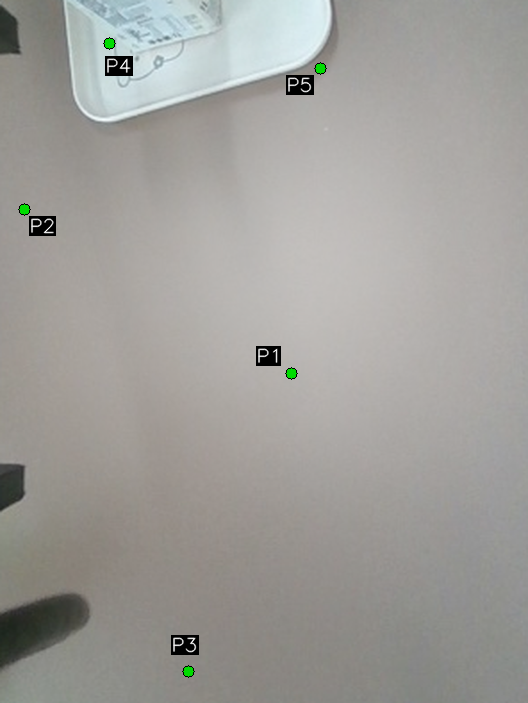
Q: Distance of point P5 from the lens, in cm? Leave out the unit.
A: 47.5
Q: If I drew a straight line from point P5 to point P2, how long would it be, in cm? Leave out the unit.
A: 27.9
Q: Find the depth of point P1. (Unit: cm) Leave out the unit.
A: 49.1
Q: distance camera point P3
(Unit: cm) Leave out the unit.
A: 53.2
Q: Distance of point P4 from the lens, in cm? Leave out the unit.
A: 53.9
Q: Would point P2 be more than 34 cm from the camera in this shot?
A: yep
